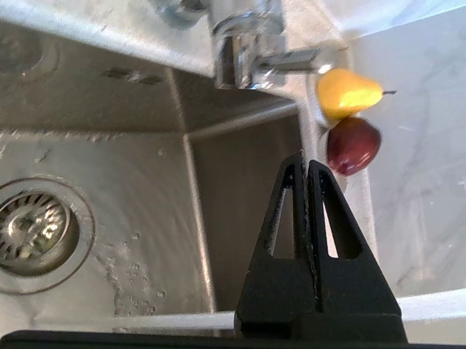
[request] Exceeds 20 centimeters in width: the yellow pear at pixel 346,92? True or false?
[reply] false
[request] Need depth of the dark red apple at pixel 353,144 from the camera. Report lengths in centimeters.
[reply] The depth is 47 centimeters.
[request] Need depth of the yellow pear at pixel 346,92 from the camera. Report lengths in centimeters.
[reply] Roughly 48 centimeters from the viewpoint.
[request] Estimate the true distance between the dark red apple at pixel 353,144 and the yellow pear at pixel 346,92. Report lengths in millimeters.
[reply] Around 81 millimeters.
